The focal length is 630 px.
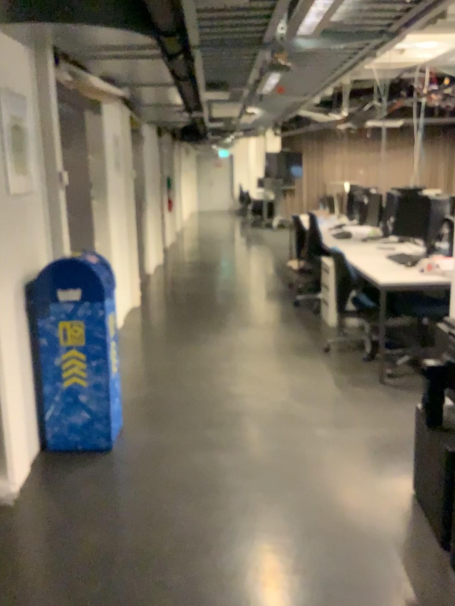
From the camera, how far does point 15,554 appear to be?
2.53 m

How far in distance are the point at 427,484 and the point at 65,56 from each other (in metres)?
3.04

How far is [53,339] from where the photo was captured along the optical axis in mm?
3358

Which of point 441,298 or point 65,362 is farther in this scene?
point 441,298

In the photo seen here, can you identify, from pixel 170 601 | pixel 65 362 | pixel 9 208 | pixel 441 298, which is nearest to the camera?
pixel 170 601

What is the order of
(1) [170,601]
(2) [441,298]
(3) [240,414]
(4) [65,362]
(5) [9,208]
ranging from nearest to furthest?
1. (1) [170,601]
2. (5) [9,208]
3. (4) [65,362]
4. (3) [240,414]
5. (2) [441,298]

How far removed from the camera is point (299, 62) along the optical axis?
11.7 ft

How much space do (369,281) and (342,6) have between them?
2593 mm

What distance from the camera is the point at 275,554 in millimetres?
2512

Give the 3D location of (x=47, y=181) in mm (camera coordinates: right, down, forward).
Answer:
(-1070, -722, 3737)

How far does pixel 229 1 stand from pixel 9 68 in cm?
155

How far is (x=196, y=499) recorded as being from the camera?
9.64ft

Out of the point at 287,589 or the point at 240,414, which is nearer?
the point at 287,589

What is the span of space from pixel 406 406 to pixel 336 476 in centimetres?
114

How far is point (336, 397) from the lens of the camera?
4.22m

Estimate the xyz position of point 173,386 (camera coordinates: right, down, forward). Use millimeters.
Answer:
(-386, 593, 4491)

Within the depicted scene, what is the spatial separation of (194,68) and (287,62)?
625mm

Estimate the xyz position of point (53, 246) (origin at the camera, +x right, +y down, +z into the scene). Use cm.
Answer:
(-106, -35, 384)

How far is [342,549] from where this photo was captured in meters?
2.54

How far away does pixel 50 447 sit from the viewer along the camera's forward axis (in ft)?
11.4

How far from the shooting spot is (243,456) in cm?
338

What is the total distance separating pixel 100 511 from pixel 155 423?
3.33ft
